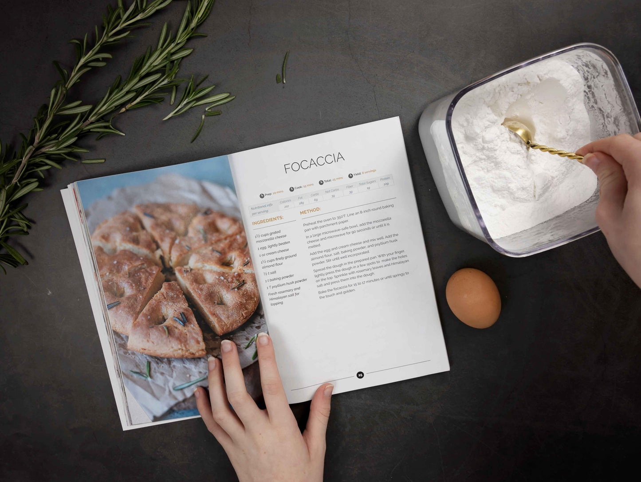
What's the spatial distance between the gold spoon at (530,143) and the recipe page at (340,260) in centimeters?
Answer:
Just about 18.0 centimeters.
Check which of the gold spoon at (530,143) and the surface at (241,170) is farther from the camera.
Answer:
the surface at (241,170)
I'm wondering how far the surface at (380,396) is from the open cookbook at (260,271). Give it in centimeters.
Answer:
It comes to 16.0 centimeters.
